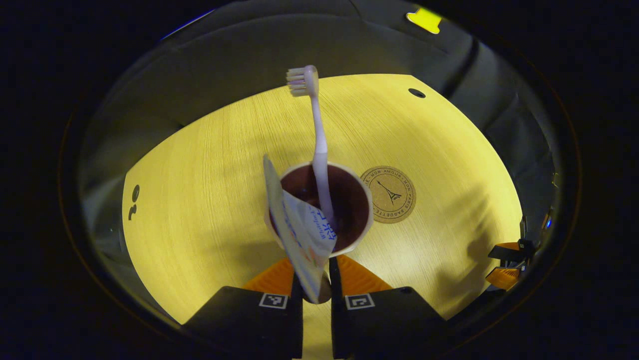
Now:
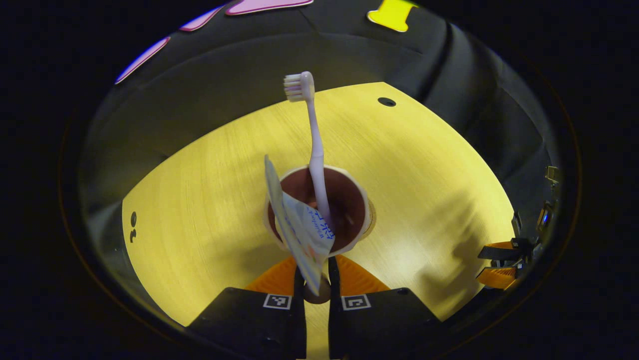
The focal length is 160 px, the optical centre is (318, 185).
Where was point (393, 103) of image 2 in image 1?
[423, 95]
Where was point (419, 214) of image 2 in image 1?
[443, 204]
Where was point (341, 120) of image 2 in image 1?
[373, 104]
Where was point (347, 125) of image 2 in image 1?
[379, 110]
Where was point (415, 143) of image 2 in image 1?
[440, 137]
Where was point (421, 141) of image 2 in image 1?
[445, 136]
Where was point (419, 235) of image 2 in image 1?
[441, 225]
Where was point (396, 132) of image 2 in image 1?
[424, 124]
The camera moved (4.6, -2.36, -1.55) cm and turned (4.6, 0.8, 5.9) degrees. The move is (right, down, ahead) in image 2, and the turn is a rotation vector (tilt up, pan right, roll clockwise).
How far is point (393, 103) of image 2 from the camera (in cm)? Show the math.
Same point in image 1: (423, 95)
Lens distortion: too large to triangulate
Depth: about 37.5 cm
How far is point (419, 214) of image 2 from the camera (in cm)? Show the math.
Same point in image 1: (443, 204)
Lens distortion: too large to triangulate
Depth: about 23.0 cm
